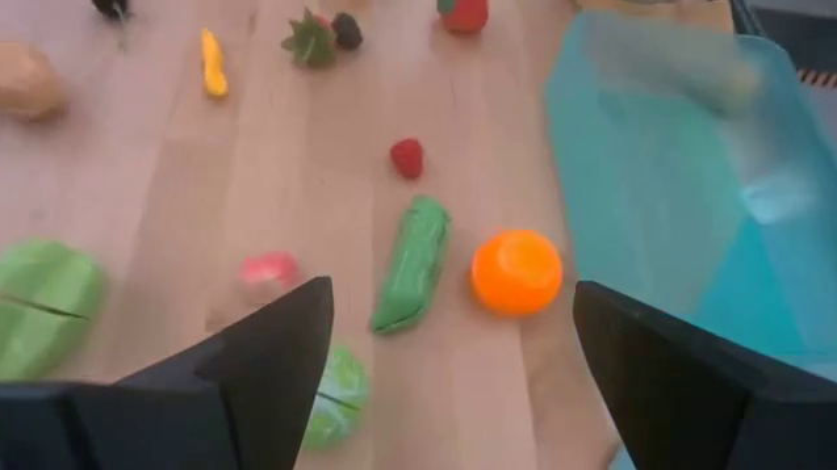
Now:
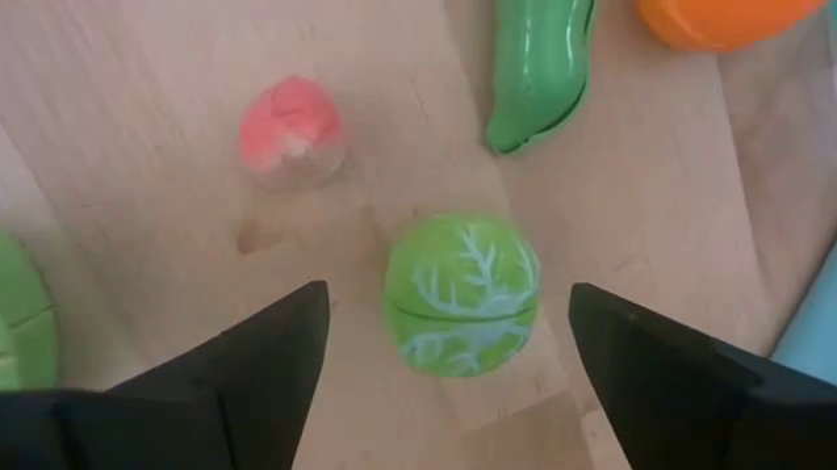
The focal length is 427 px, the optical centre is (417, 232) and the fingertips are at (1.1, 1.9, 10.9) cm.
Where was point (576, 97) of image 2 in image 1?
[416, 309]
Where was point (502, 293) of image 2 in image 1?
[334, 383]
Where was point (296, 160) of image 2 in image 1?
[265, 281]
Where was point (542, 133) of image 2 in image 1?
[396, 323]
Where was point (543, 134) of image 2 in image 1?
[396, 324]
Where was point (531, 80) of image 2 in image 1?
[396, 291]
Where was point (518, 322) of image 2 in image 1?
[340, 409]
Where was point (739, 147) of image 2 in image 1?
[530, 384]
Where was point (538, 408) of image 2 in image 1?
out of view
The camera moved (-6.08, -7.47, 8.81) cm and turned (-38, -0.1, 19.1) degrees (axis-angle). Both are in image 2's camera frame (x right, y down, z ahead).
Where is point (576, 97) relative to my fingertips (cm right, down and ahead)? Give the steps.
Same point in image 1: (416, 309)
Lens distortion: small
Corrected for the turn = (416, 309) rotated by (38, 0.1, -19.1) degrees = (393, 8)
Shift in x = 393 - 576 = -183 px
Pixels from centre = 393 - 417 = -24 px
Depth = (focal length · move right - pixels from centre · move ahead) / shift = (427 · (-6.08) - (-24) · 8.81) / (-183) = (-2596.16 - (-211.44)) / (-183) = -2384.72 / (-183) = 13.0 cm
Right of the camera = (x - centre x) · depth / focal length = (576 - 417) · 13.0 / 427 = 4.8 cm
Down from the camera = (y - centre y) · depth / focal length = (97 - 232) · 13.0 / 427 = -4.1 cm
From the fingertips = (right, down, depth) - fingertips = (4.8, -4.1, 13.0) - (1.1, 1.9, 10.9) = (3.7, -6.0, 2.1) cm
If I closed now, would that point be between the fingertips? no
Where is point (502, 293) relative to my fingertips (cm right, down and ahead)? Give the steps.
Same point in image 1: (334, 383)
Lens distortion: small
Corrected for the turn = (334, 383) rotated by (38, 0.1, -19.1) degrees = (342, 113)
Shift in y = 113 - 293 = -180 px
Pixels from centre = 113 - 232 = -119 px
Depth = (focal length · move down - pixels from centre · move ahead) / shift = (427 · (-7.47) - (-119) · 8.81) / (-180) = (-3189.69 - (-1048.39)) / (-180) = -2141.3 / (-180) = 11.9 cm
Right of the camera = (x - centre x) · depth / focal length = (502 - 417) · 11.9 / 427 = 2.4 cm
Down from the camera = (y - centre y) · depth / focal length = (293 - 232) · 11.9 / 427 = 1.7 cm
From the fingertips = (right, down, depth) - fingertips = (2.4, 1.7, 11.9) - (1.1, 1.9, 10.9) = (1.3, -0.2, 1.0) cm
If I closed now, would that point be between the fingertips? maybe
